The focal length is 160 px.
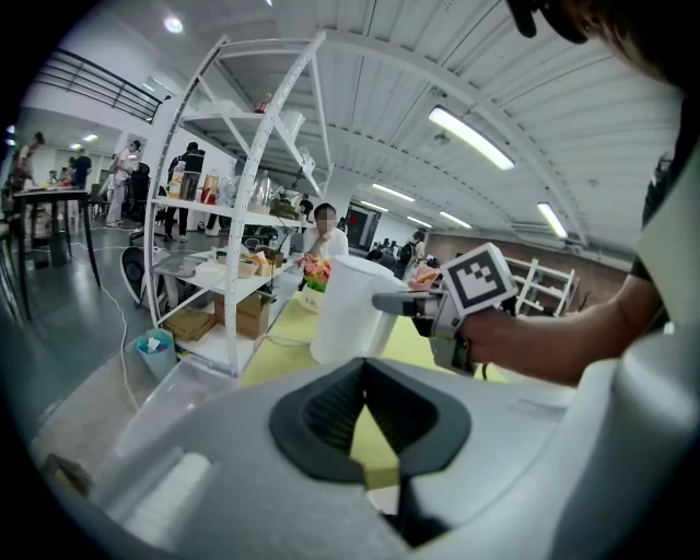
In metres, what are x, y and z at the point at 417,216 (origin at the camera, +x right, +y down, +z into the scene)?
(1.886, -1.946, 4.894)

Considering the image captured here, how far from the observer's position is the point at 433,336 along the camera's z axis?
207 millimetres

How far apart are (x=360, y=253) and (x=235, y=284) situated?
15.610 ft

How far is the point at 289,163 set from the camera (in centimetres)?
100.6

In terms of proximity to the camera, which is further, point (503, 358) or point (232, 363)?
point (232, 363)

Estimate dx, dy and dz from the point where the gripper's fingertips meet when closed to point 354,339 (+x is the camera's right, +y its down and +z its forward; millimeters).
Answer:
(-13, 73, 212)

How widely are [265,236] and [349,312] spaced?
1.524 metres

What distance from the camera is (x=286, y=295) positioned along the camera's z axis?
1.851m

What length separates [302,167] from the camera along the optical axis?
923 mm

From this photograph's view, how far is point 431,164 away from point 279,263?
3.376 m

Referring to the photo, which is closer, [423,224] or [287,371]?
[287,371]

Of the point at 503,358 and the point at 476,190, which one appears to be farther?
the point at 476,190

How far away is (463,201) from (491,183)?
138.6 cm

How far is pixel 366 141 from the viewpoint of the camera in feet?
8.675

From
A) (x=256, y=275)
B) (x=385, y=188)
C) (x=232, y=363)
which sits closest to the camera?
(x=232, y=363)

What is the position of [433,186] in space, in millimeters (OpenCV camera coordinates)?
(1916, -2298, 3655)

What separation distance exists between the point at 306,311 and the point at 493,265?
538 mm

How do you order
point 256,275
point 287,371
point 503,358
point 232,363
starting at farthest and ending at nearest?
1. point 256,275
2. point 232,363
3. point 287,371
4. point 503,358

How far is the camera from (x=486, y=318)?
17.4 centimetres

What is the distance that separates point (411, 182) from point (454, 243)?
2.541 meters

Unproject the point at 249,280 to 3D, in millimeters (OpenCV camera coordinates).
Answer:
(-613, 18, 846)

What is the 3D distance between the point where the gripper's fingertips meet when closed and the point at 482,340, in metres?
0.169

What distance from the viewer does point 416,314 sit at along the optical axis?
0.753 feet

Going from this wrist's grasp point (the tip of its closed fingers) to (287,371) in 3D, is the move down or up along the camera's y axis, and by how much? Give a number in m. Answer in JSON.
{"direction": "down", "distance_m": 0.142}

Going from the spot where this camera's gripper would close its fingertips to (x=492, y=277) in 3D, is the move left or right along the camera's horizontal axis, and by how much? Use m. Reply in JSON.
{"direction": "right", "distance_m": 0.139}

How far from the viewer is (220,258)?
795 mm

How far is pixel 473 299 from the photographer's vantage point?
0.161 meters
